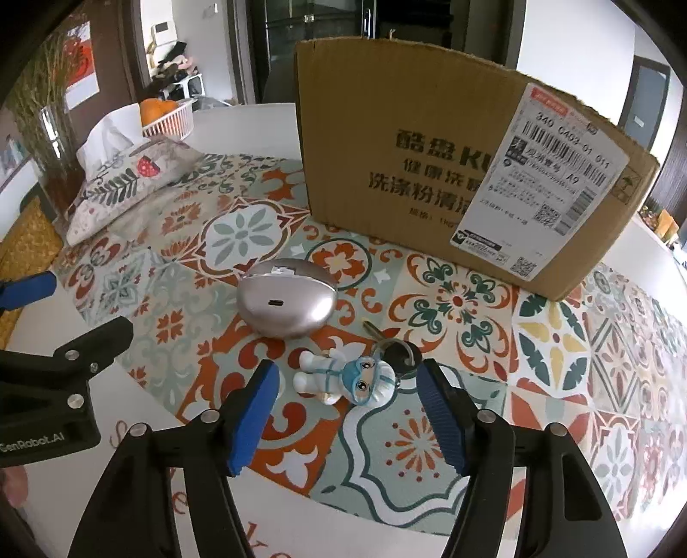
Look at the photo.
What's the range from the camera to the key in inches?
Approximately 5.9 inches
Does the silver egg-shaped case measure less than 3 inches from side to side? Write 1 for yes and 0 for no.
1
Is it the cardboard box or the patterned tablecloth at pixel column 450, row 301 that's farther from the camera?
The patterned tablecloth
